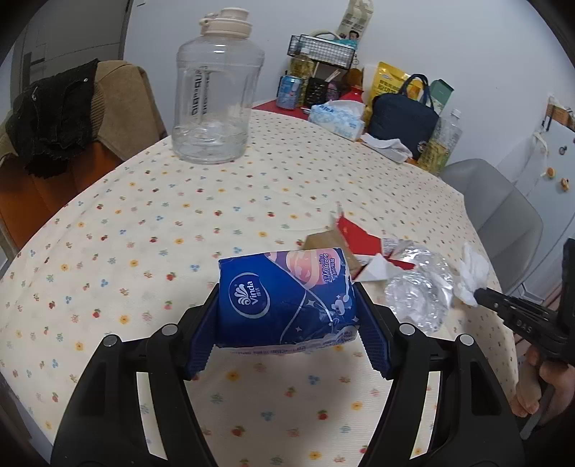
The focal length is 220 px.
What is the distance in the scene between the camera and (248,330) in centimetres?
8.9

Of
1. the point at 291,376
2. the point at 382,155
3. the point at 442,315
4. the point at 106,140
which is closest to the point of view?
the point at 291,376

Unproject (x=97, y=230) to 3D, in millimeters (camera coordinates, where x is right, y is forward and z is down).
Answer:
(-191, 161, 0)

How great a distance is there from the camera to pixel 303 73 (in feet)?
2.048

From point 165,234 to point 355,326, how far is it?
0.583 feet

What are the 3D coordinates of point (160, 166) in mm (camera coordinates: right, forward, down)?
(-174, 260, -87)

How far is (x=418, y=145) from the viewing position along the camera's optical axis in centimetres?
58.5

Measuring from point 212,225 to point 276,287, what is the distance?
135mm

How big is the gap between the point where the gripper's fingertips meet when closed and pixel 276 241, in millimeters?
87

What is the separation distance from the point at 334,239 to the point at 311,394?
13.2 centimetres

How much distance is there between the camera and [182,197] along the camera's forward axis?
226 mm

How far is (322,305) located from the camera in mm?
93

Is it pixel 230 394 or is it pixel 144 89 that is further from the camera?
pixel 144 89

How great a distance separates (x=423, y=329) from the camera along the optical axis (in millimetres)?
155

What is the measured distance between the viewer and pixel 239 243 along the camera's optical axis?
0.202 m

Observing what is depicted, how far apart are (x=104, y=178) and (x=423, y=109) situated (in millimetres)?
801

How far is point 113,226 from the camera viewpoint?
0.172 meters

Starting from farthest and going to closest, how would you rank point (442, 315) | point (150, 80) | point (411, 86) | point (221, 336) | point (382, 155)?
1. point (150, 80)
2. point (411, 86)
3. point (382, 155)
4. point (442, 315)
5. point (221, 336)

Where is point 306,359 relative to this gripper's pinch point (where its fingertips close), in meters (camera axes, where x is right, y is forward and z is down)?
(0.013, 0.007, 0.057)

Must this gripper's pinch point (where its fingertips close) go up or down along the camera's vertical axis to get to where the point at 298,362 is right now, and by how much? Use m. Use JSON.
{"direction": "down", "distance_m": 0.058}

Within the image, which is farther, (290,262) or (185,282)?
(185,282)

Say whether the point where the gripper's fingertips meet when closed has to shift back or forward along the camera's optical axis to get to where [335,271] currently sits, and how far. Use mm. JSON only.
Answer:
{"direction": "back", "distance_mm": 28}

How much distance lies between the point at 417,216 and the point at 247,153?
30.4cm

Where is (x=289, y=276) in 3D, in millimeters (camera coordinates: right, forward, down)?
(1, 100, 21)

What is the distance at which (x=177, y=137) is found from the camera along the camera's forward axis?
0.264 m
